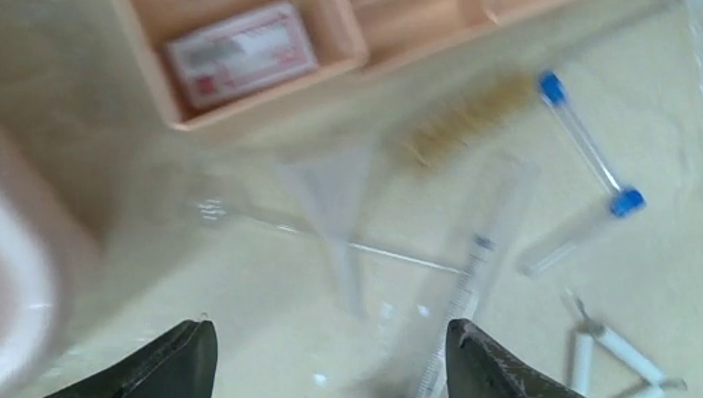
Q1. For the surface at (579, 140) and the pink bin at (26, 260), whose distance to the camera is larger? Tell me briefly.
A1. I think the surface at (579, 140).

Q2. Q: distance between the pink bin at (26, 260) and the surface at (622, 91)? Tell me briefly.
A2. Close to 32.7 cm.

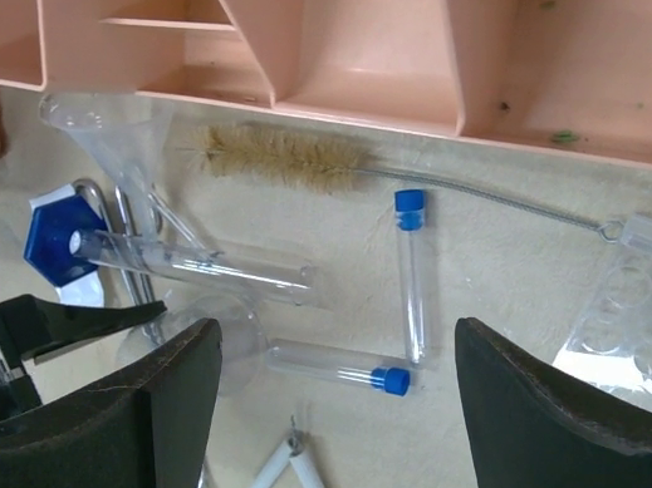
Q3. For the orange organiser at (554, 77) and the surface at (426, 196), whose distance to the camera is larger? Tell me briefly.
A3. I think the surface at (426, 196).

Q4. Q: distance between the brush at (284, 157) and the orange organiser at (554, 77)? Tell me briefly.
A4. Close to 13.1 cm.

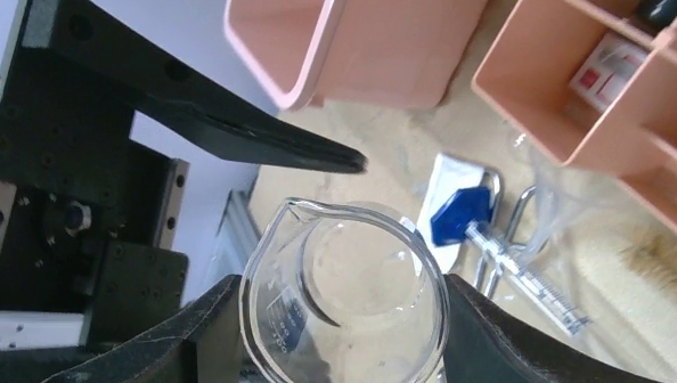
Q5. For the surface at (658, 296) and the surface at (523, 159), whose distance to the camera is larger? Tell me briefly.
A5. I think the surface at (523, 159).

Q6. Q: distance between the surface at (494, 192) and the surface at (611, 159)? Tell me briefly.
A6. Close to 13.9 cm.

